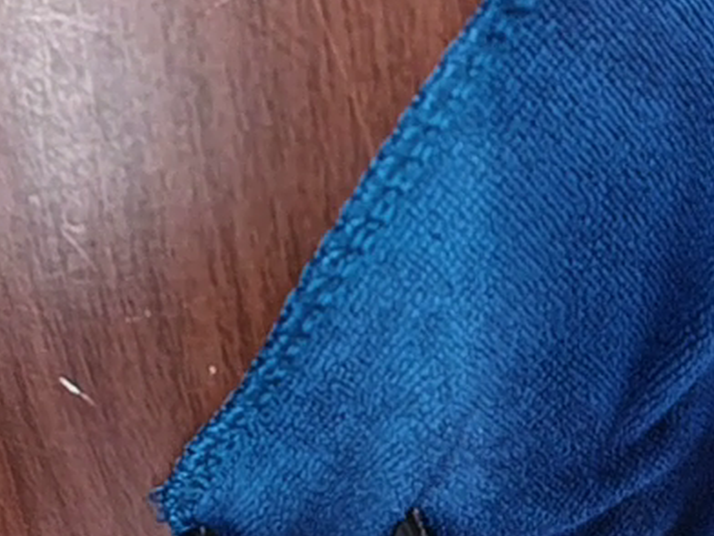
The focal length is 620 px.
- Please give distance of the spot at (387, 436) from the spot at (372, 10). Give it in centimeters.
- 5.8 cm
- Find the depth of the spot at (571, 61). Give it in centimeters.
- 6.9 cm
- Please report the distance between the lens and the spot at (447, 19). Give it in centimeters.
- 6.9 cm
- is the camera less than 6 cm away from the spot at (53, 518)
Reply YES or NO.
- NO
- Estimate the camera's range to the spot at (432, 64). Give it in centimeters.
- 7.1 cm
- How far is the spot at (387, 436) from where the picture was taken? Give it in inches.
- 3.4 in
